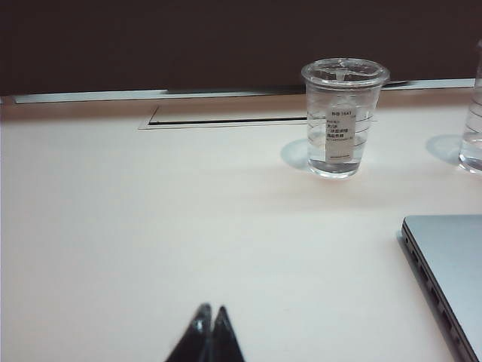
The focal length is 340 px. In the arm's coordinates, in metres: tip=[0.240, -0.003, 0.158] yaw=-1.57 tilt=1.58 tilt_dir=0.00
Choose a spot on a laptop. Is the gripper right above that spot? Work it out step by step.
Laptop: at (452, 264)
Where the gripper would land: below the image
Offset right in the image ≈ 0.167 m
Offset up in the image ≈ 0.148 m
Image right, in the arm's axes = (cos(yaw), sin(yaw)) = (cos(-1.57), sin(-1.57)) = (0.001, -1.000)
Image up, in the arm's axes = (-sin(yaw), cos(yaw)) = (1.000, 0.001)
Move = offset right × image right + offset up × image up = 0.167 × (0.001, -1.000) + 0.148 × (1.000, 0.001) = (0.148, -0.167) m
New position = tip + move = (0.240, -0.003) + (0.148, -0.167) = (0.388, -0.170) m
Distance to move = √(0.148² + (-0.167)²) = 0.223 m
Lined up (within 0.02 m)? 0.223 ≥ 0.02, so no
